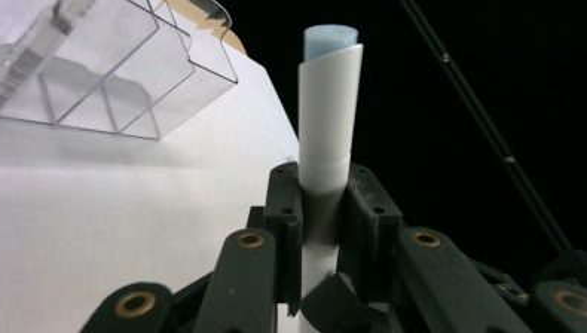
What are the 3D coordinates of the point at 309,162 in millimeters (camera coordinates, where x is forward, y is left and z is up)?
(88, -4, 1)

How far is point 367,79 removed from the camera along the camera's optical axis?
45.84 inches

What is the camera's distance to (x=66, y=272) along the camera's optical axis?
15.9 cm

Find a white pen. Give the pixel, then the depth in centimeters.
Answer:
[332, 115], 7.9 centimeters

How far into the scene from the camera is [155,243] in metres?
0.213

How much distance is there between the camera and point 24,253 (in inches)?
5.82

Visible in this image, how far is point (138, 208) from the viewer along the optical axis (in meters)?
0.215

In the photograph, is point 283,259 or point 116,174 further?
point 116,174

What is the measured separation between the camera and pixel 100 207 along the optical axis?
19.2 cm

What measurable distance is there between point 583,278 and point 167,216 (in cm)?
23.9

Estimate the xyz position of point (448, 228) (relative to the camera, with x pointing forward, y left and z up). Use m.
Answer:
(1.096, -0.526, -0.210)

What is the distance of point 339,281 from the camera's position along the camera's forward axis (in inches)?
3.92

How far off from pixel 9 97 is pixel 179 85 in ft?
0.278

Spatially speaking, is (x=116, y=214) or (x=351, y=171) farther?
(x=116, y=214)

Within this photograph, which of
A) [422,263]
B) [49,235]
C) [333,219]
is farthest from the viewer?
[49,235]

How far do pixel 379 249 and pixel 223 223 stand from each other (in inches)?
8.87

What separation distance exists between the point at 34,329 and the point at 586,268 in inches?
9.62

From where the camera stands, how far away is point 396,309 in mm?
73
